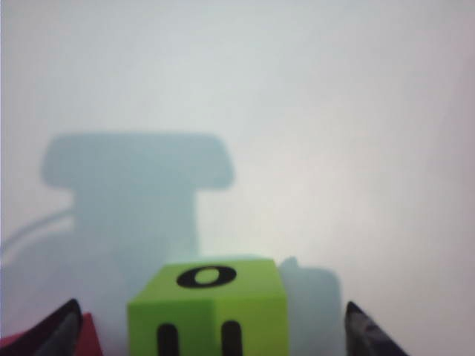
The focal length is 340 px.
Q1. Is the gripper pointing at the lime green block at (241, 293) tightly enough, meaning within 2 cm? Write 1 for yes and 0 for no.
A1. 1

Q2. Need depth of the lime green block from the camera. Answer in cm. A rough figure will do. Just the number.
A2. 11

